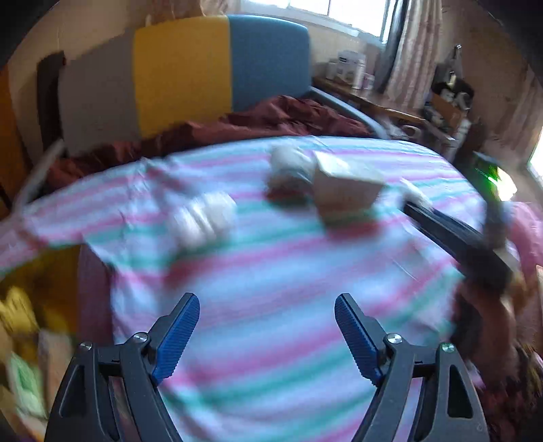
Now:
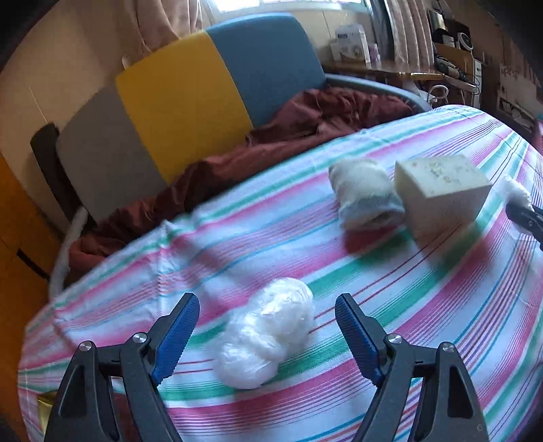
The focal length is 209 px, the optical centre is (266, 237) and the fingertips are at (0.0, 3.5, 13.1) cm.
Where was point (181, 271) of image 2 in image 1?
[151, 190]
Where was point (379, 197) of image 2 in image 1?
[294, 169]
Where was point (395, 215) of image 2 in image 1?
[304, 184]
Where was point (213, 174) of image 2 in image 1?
[191, 135]
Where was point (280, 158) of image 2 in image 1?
[242, 137]
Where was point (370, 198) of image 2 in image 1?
[287, 168]
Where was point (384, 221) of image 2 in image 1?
[295, 186]
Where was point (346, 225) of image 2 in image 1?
[268, 180]
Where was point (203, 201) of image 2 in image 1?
[178, 151]
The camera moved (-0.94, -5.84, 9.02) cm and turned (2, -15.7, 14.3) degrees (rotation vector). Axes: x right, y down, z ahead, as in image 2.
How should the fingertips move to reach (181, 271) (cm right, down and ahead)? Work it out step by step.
In image 1: (151, 190)
Lens distortion: too large to triangulate
Depth by eye ≈ 19.8 cm
Right of the camera ≈ -8.6 cm
Down from the camera ≈ 3.5 cm
Offset = (right, down, depth) - fingertips = (-8.6, 3.5, 19.8) - (0.0, 3.5, 13.1) = (-8.6, 0.0, 6.7) cm
Is that point where the fingertips would close? no
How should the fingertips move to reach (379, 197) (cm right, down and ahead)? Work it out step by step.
In image 1: (294, 169)
Lens distortion: too large to triangulate
Depth by eye ≈ 14.2 cm
Right of the camera ≈ 8.7 cm
Down from the camera ≈ -3.1 cm
Offset = (right, down, depth) - fingertips = (8.7, -3.1, 14.2) - (0.0, 3.5, 13.1) = (8.7, -6.6, 1.1) cm
Is that point where the fingertips would close? no
